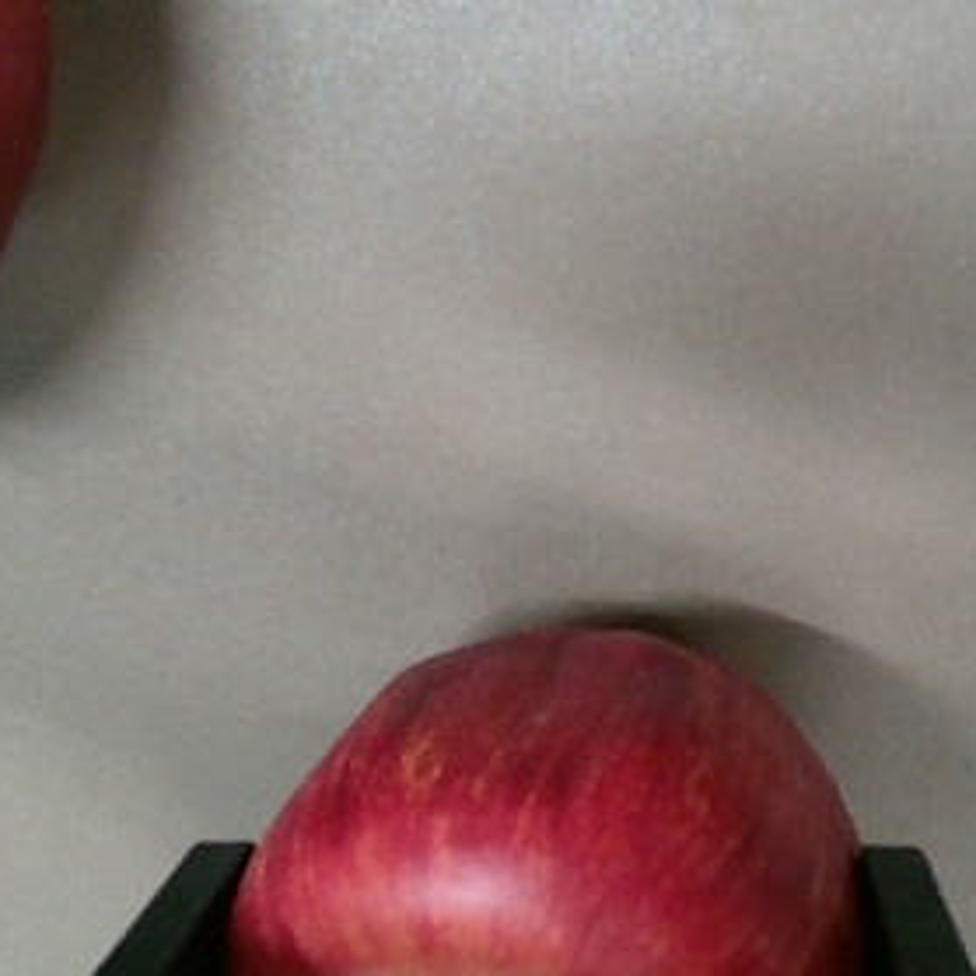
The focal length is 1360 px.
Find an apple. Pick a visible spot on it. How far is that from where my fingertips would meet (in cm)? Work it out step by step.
Where the fingertips would meet: at (555, 947), depth ≈ 16.4 cm
Apple: at (547, 946), depth ≈ 12.5 cm
Ahead = object depth - fingertip depth = 12.5 - 16.4 = -3.9 cm
Right of the fingertips ≈ 0.2 cm
Down from the fingertips ≈ -1.5 cm
Distance = sqrt(ahead^2 + right^2 + down^2) = sqrt((-3.9)^2 + 0.2^2 + (-1.5)^2) = 4.2 cm
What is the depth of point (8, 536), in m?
0.192
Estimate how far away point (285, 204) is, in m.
0.172
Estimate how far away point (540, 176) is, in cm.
16.6
